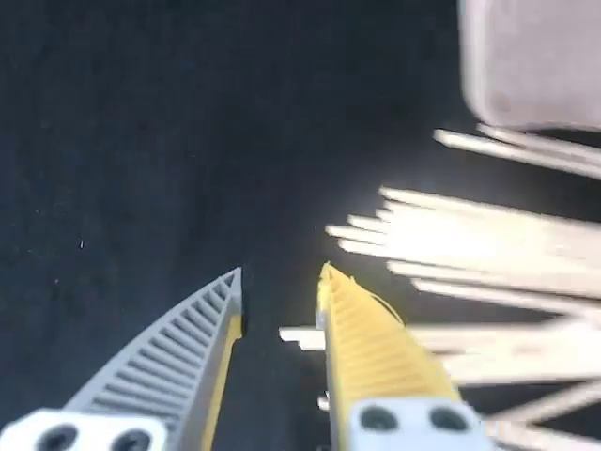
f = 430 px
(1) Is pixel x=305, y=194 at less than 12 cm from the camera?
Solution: nope
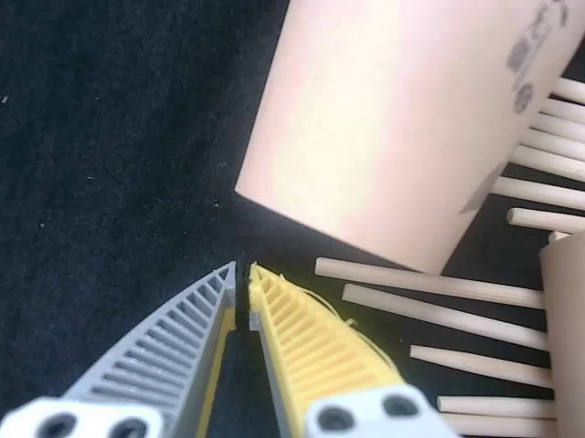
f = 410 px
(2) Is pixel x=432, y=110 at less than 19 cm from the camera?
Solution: yep
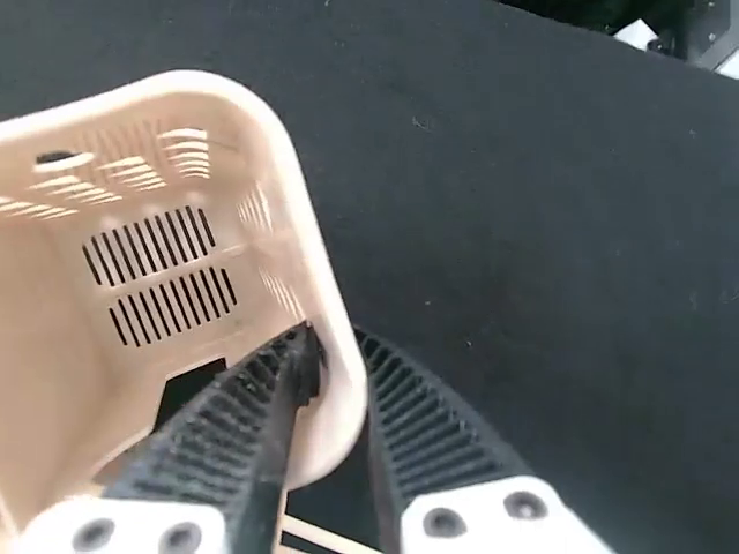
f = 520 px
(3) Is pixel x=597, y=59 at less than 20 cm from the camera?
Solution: nope
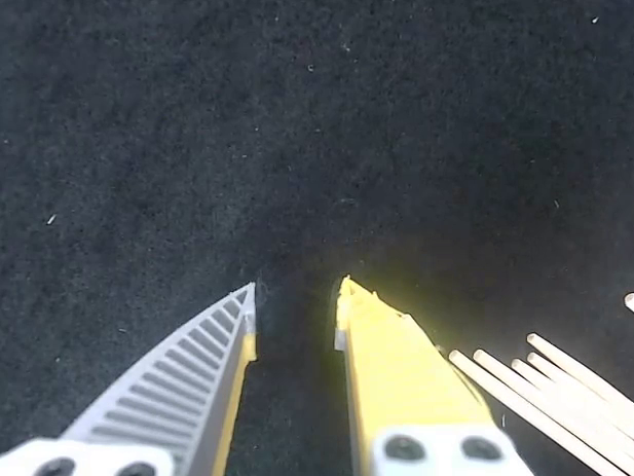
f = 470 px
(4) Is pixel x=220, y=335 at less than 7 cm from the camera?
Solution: nope
